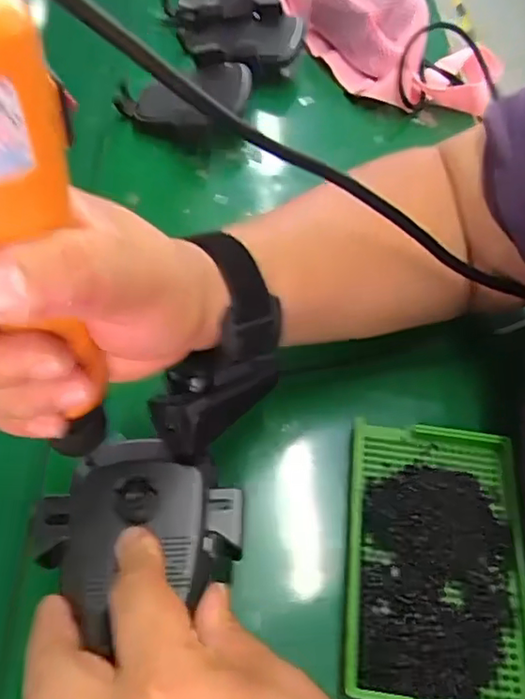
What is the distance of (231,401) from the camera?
29.6 cm

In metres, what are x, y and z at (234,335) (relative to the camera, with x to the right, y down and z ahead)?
(-0.012, -0.007, 0.255)

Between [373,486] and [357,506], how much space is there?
0.052 ft

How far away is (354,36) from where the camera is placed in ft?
1.74

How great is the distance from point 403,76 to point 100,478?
1.400ft

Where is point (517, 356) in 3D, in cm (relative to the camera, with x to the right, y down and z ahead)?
(16.5, 0.3, 38.2)

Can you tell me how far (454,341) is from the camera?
391mm

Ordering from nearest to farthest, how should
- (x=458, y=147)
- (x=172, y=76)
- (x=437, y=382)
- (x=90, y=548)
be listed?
(x=172, y=76) → (x=90, y=548) → (x=458, y=147) → (x=437, y=382)

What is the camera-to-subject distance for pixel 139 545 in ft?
0.84

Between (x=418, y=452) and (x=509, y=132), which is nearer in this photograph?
(x=509, y=132)

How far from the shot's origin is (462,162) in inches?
13.72

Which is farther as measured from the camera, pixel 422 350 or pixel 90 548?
pixel 422 350

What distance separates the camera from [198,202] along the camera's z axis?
462 mm

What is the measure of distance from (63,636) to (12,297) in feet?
0.49

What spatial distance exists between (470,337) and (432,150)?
125 mm

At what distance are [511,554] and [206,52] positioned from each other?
439 mm

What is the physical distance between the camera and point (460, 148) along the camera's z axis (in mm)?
351

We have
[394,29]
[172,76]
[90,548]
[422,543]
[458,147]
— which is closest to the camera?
[172,76]

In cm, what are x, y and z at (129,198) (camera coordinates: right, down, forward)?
(-10.9, -12.4, 46.6)

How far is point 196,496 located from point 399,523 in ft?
0.37

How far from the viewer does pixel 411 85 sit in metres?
0.51

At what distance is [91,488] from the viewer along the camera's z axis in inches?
11.36
